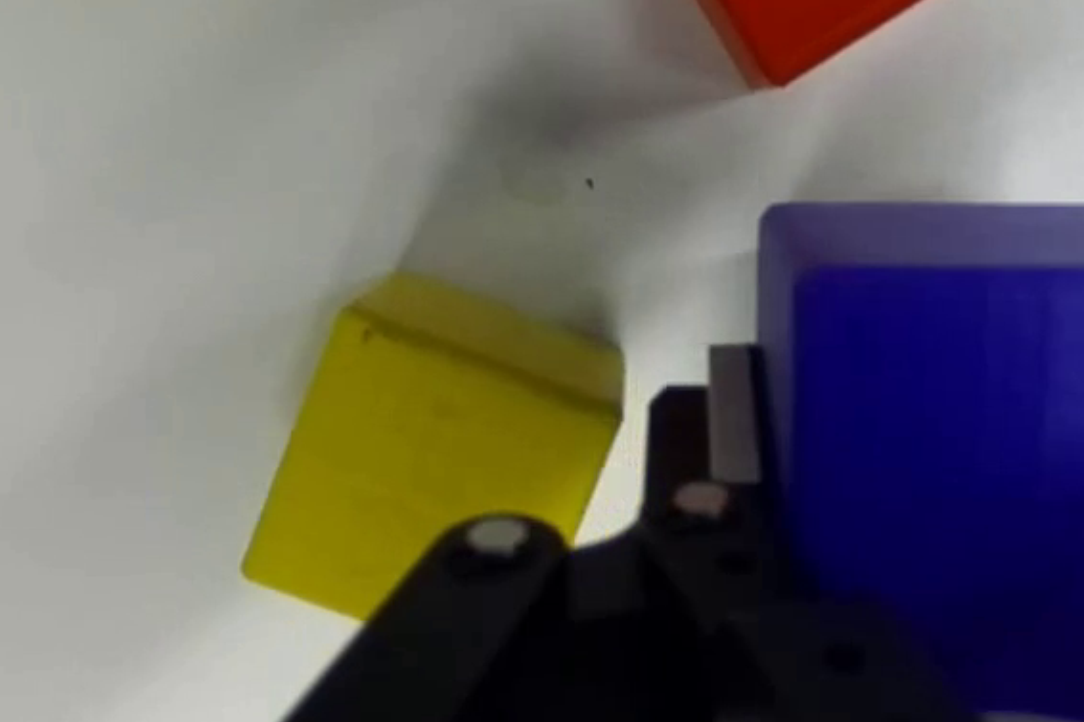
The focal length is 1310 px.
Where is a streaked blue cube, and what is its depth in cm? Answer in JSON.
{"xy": [1038, 361], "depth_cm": 12.2}
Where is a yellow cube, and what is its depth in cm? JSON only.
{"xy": [460, 408], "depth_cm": 21.2}
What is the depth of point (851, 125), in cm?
25.9
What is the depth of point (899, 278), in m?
0.12
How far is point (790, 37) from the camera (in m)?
0.21
